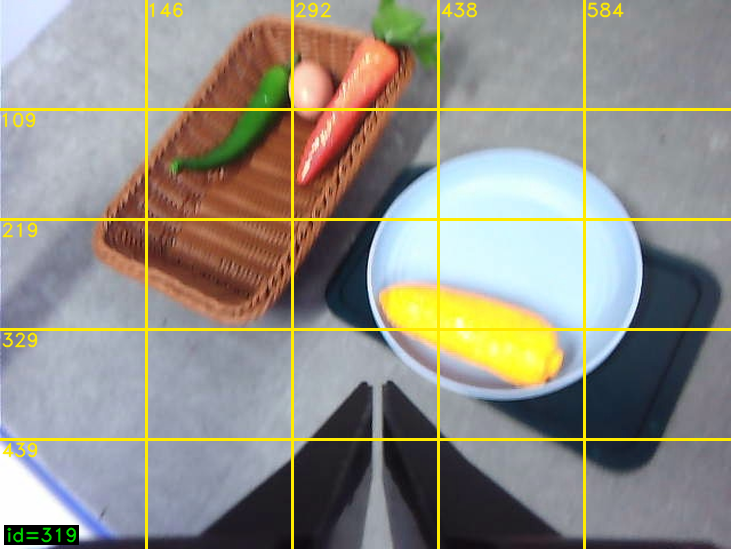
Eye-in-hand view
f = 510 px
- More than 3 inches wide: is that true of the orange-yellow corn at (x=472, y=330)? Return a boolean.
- false
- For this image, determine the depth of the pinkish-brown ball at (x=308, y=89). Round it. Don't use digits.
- twenty inches
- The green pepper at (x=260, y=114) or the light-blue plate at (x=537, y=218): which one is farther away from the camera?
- the green pepper
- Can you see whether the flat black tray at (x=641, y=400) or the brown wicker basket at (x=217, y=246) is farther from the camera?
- the brown wicker basket
